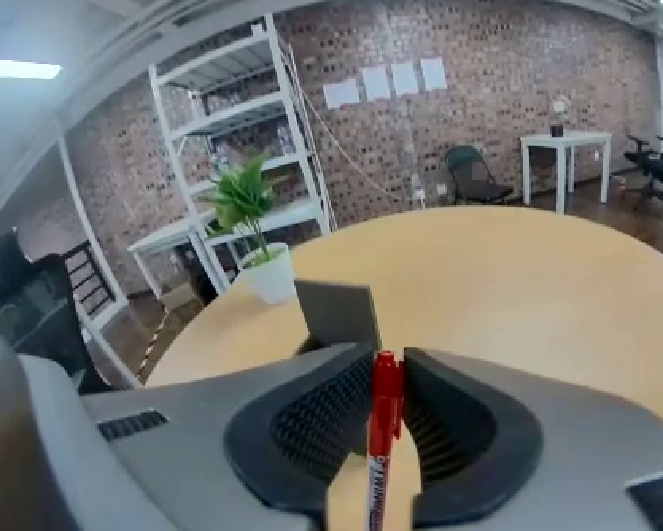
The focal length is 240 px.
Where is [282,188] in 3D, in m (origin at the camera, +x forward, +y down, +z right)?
(2.221, -0.712, -0.482)

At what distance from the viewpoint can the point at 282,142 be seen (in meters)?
1.56

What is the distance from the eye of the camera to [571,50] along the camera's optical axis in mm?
1107

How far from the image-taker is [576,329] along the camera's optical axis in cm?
20.1

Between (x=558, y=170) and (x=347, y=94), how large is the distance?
77.97 inches

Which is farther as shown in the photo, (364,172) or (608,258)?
(364,172)

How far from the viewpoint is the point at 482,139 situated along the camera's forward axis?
176.2cm

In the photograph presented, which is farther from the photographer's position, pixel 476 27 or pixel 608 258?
pixel 476 27

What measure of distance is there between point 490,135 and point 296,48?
198.0cm

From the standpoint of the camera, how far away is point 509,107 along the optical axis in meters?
1.57

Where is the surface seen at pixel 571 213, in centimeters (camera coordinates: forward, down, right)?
(148.7, -41.4, 219.7)

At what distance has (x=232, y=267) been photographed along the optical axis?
2592 millimetres

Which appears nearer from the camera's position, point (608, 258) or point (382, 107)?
point (608, 258)

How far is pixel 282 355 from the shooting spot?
37.5 centimetres

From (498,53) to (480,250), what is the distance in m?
2.47

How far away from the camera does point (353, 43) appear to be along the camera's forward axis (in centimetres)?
153.3

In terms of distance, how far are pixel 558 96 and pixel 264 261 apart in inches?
124.40
